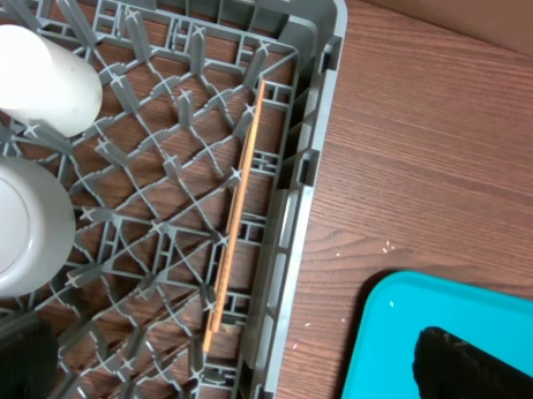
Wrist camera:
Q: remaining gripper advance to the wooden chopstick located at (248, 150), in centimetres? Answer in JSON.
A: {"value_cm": 25.1}
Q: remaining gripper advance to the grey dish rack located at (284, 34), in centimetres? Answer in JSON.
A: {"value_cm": 33.0}
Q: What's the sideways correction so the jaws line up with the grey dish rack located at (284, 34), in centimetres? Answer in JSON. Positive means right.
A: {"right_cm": 4.5}
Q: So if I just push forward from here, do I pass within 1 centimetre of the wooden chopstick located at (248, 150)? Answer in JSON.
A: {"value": false}
